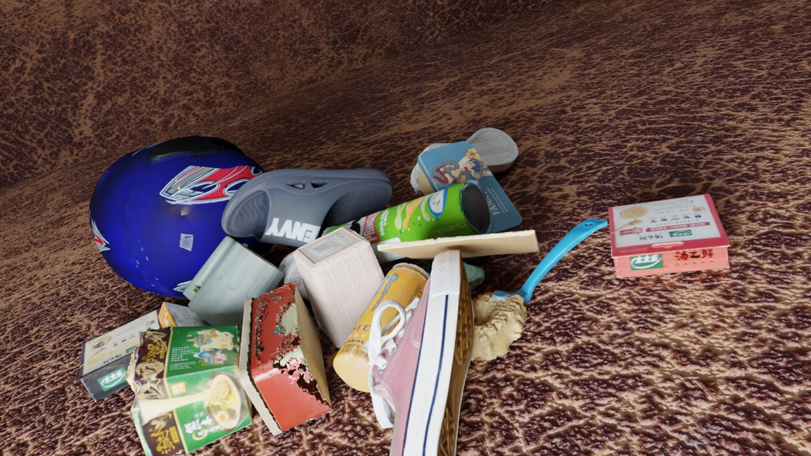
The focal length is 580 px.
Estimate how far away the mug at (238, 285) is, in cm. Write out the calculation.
Edge pixels: (257, 254), (204, 321)
True span across the line of sight ~ 11.5 cm
Span in pixels = sqrt((257 - 204)**2 + (321 - 254)**2) = 85 px
Distance = focal length * true span / span in pixels = 580 * 11.5 / 85 = 78.5 cm
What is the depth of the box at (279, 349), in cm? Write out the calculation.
Edge pixels: (252, 298), (304, 422)
True span across the line of sight ~ 14.7 cm
Span in pixels = sqrt((304 - 252)**2 + (422 - 298)**2) = 134 px
Distance = focal length * true span / span in pixels = 580 * 14.7 / 134 = 63.6 cm
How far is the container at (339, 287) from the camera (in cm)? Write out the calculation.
Edge pixels: (296, 249), (343, 343)
True span across the line of sight ~ 12.9 cm
Span in pixels = sqrt((343 - 296)**2 + (343 - 249)**2) = 105 px
Distance = focal length * true span / span in pixels = 580 * 12.9 / 105 = 71.3 cm
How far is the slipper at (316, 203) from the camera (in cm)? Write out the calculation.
Edge pixels: (226, 206), (386, 206)
True span across the line of sight ~ 23.0 cm
Span in pixels = 386 - 226 = 160 px
Distance = focal length * true span / span in pixels = 580 * 23.0 / 160 = 83.4 cm
